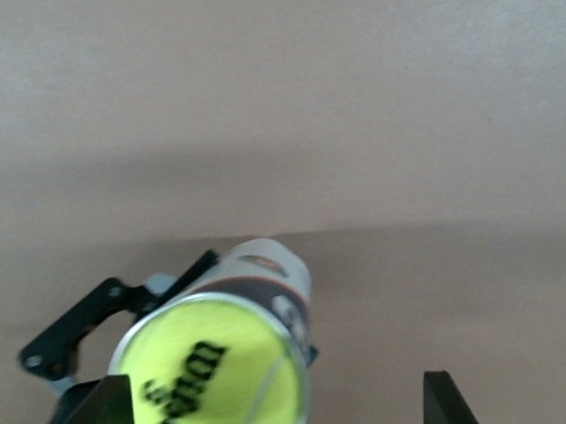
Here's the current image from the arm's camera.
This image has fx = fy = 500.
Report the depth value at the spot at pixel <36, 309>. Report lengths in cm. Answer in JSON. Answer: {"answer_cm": 42.5}
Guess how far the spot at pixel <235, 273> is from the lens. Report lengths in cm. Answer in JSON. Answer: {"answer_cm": 23.7}
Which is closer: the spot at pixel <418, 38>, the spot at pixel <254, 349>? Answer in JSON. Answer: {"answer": "spot at pixel <254, 349>"}
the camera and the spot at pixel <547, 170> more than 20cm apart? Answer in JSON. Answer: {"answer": true}
